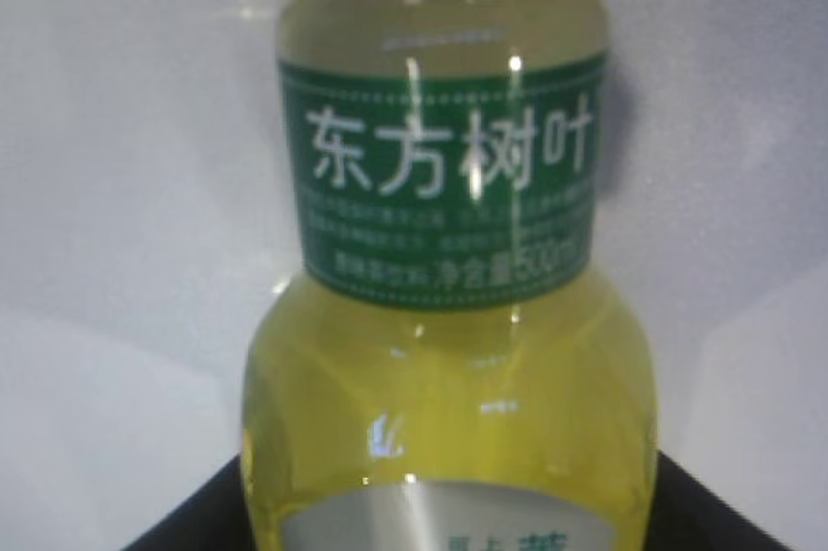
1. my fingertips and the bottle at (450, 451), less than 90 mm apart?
yes
